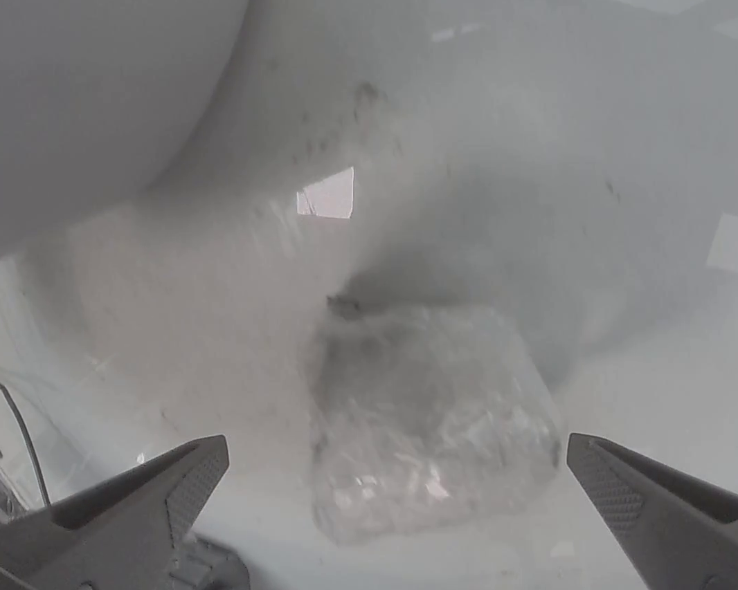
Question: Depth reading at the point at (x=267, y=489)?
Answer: 7.7 in or so.

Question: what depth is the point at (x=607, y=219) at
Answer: It's about 3.7 in away.

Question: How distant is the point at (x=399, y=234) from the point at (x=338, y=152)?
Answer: Estimated: 1.3 in.

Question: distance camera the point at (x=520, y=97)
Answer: Close to 3.4 in.

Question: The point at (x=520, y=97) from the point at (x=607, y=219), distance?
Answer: The distance is about 1.8 in.

